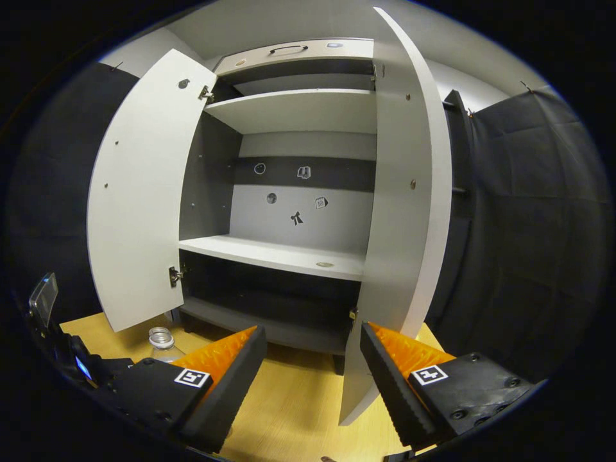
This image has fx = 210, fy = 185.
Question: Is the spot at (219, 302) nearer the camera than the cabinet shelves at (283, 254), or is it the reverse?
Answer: The cabinet shelves at (283, 254).

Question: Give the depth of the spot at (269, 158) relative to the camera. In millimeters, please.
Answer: 622 millimeters.

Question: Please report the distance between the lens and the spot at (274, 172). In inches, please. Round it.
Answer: 24 inches.

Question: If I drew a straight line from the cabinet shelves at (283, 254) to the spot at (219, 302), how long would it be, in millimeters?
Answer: 294 millimeters.

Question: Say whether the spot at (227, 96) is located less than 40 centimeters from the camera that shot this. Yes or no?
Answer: No.

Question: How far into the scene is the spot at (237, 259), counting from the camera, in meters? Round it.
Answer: 0.41 meters.

